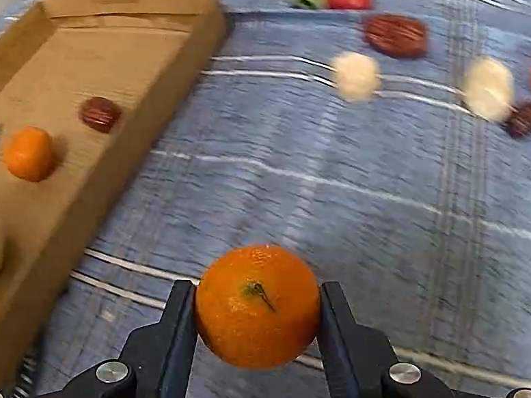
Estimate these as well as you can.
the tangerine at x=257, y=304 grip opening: 3.2 cm
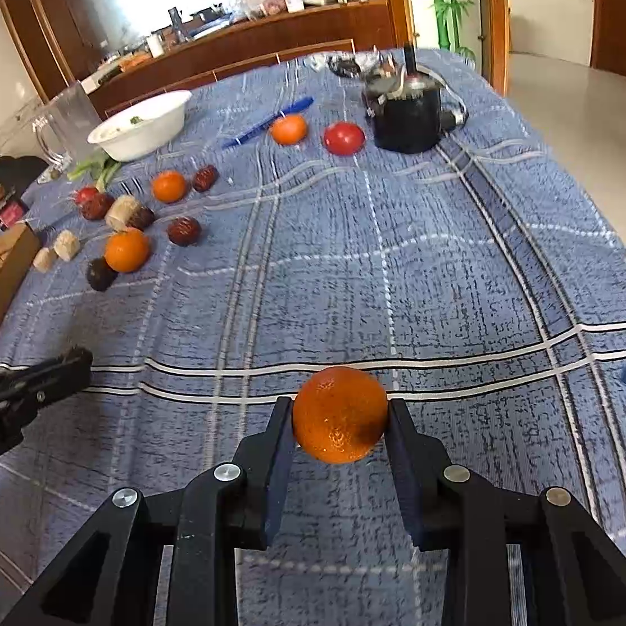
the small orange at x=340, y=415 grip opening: 3.1 cm
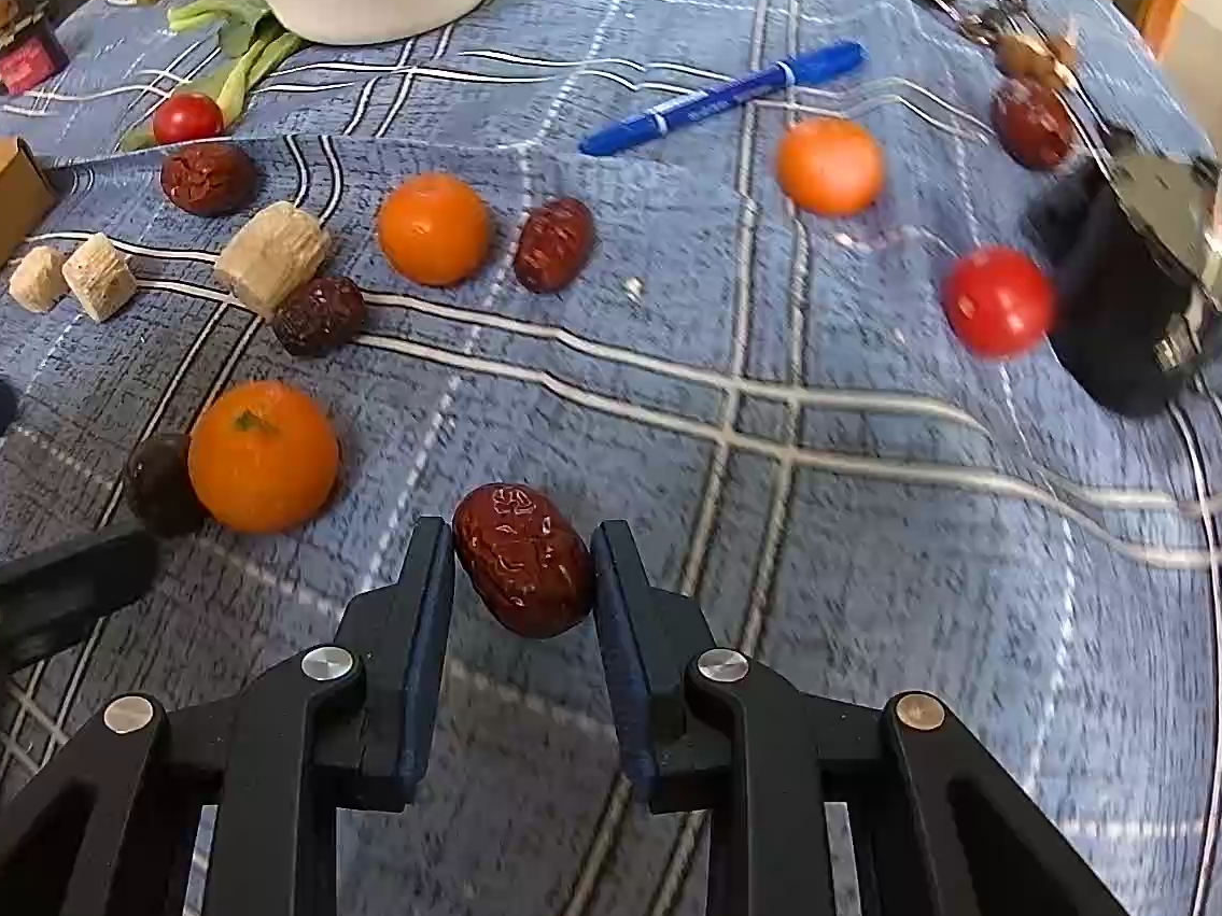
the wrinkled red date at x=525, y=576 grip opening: 2.1 cm
